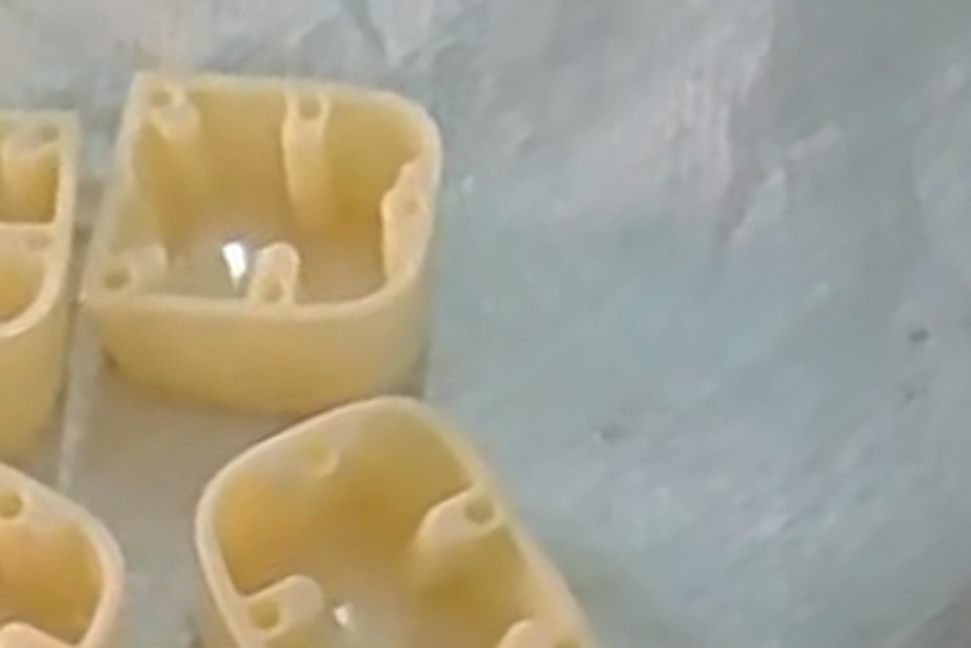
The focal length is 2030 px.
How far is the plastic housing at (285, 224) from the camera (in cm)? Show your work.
Edge pixels: (90, 244), (432, 244)
True span: about 5.9 cm
Span in pixels = 432 - 90 = 342 px
Distance from the camera = focal length * true span / span in pixels = 2030 * 5.9 / 342 = 35.0 cm
